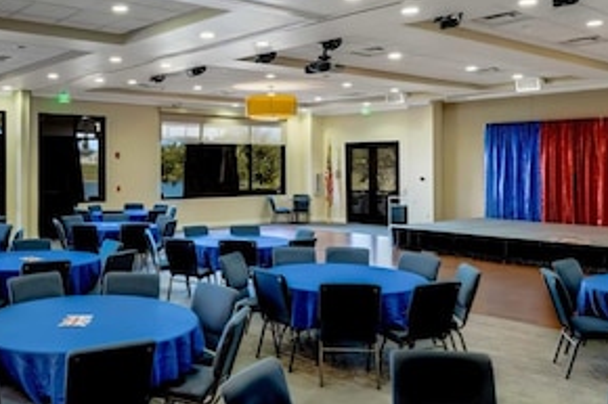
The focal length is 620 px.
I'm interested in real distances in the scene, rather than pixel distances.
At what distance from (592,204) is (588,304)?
9420 millimetres

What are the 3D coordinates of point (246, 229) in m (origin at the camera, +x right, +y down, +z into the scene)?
(-0.90, 0.39, 9.36)

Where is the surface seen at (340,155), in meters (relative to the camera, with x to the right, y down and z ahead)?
(1.03, -1.50, 20.04)

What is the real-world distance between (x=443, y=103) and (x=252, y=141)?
19.0 feet

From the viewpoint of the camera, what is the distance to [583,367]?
21.3 feet

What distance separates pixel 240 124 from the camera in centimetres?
1915

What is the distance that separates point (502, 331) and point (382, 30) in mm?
3882

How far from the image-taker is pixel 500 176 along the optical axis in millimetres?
16298

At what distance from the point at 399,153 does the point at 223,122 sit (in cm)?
520

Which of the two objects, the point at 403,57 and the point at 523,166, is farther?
the point at 523,166

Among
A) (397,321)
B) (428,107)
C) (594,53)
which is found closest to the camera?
(397,321)

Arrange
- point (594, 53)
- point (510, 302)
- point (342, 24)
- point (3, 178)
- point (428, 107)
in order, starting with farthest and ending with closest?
point (428, 107) → point (3, 178) → point (594, 53) → point (510, 302) → point (342, 24)

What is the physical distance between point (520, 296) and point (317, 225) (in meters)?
10.2

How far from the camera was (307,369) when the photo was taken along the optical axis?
19.6 ft

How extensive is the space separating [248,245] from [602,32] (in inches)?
230

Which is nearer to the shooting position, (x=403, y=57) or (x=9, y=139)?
(x=403, y=57)

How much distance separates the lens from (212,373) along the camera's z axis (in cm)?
403

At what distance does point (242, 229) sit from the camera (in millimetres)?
9350

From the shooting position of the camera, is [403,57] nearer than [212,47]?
No

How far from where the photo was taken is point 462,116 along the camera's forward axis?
17.0m

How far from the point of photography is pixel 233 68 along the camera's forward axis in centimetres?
1131

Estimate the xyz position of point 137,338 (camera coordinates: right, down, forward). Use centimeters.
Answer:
(-105, 84, 383)

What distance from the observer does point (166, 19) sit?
7.82 m
